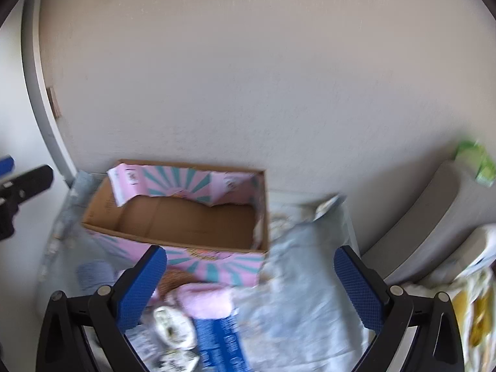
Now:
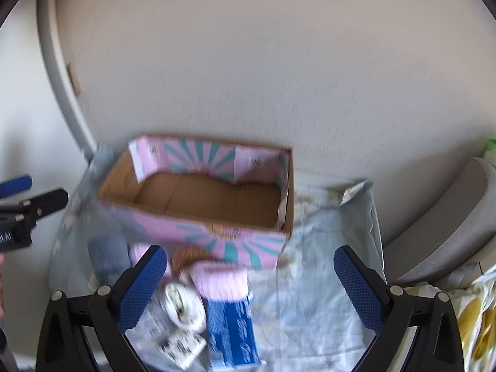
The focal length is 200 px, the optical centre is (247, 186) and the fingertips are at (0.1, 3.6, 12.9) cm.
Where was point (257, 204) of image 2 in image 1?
[234, 225]
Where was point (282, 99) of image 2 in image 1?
[253, 123]
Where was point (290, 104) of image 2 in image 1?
[261, 128]
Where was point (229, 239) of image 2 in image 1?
[211, 260]
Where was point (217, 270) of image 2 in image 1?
[202, 290]
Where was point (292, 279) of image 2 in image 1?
[273, 294]
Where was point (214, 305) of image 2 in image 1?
[202, 324]
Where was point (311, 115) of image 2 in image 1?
[281, 137]
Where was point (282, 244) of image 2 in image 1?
[261, 262]
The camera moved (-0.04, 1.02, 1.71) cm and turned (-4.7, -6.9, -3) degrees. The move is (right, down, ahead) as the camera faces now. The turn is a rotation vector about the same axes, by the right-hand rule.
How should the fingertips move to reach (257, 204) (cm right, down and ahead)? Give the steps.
Match in image 1: (234, 225)
Lens distortion: small
Without the rotation = (234, 225) rotated by (4.7, 6.9, 3) degrees = (257, 208)
Disparity in y = 208 - 204 = 4 px, too small to triangulate
Depth ≈ 38.5 cm
Right of the camera = (x - centre x) × depth / focal length = (257 - 247) × 38.5 / 200 = 1.9 cm
Down from the camera = (y - centre y) × depth / focal length = (204 - 186) × 38.5 / 200 = 3.5 cm
Offset = (right, down, depth) - fingertips = (1.9, 3.5, 38.5) - (0.1, 3.6, 12.9) = (1.8, -0.1, 25.6) cm
Between the fingers? no
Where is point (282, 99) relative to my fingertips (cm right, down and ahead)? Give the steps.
Match in image 1: (253, 123)
Lens distortion: small
Without the rotation = (253, 123) rotated by (4.7, 6.9, 3) degrees = (282, 105)
Disparity in y = 105 - 99 = 6 px, too small to triangulate
Depth ≈ 30.5 cm
Right of the camera ≈ 5.8 cm
Down from the camera ≈ -14.5 cm
Offset = (right, down, depth) - fingertips = (5.8, -14.5, 30.5) - (0.1, 3.6, 12.9) = (5.7, -18.1, 17.6) cm
Between the fingers? no
